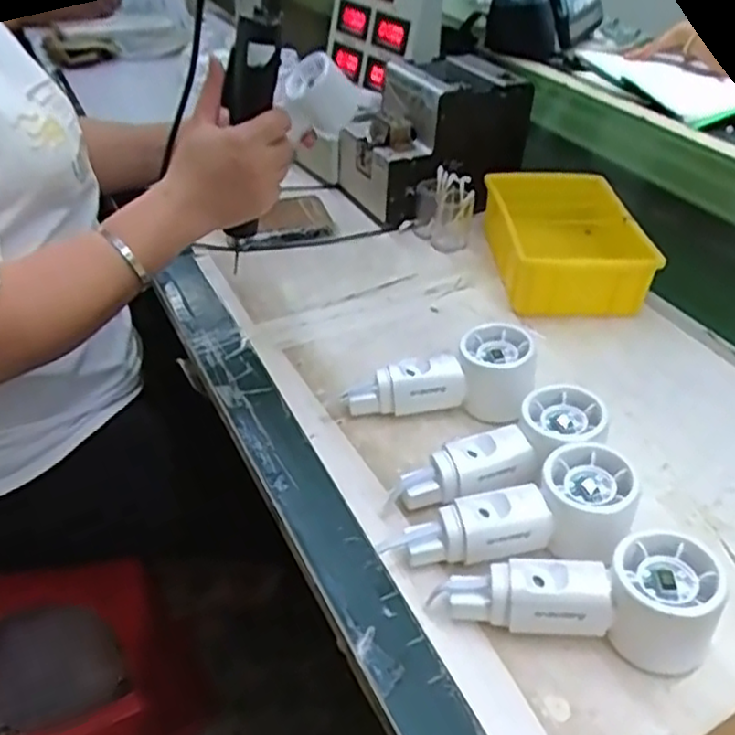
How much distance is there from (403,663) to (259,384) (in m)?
0.275

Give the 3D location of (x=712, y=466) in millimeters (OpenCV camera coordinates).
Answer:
(257, 74, 531)

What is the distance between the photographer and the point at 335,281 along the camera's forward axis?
2.324 ft

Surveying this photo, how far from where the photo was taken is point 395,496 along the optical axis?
483mm

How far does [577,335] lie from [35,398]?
0.513 m

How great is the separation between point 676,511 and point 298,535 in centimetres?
25.9

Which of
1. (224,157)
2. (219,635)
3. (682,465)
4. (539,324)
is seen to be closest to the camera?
(682,465)

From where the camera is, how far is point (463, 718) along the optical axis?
0.375 metres

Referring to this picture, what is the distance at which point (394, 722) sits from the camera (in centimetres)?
37.5

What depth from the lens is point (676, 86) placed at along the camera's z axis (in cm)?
129.2

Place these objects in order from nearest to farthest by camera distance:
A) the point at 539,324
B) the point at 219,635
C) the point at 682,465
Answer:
the point at 682,465 → the point at 539,324 → the point at 219,635

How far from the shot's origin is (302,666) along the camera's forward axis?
109.4cm

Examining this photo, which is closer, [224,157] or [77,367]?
[224,157]

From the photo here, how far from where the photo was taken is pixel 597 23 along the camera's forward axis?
1580mm

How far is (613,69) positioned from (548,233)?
780 mm

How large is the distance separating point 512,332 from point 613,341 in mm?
140

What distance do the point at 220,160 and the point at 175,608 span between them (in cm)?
82.2

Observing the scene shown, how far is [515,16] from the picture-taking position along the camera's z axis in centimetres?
137.5

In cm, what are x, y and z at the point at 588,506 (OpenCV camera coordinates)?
(13.3, 8.4, 42.9)

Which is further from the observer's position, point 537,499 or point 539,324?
point 539,324

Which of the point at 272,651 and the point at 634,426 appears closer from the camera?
the point at 634,426

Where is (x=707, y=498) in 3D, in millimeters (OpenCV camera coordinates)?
(241, 93, 506)

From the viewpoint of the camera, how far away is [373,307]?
2.262 ft
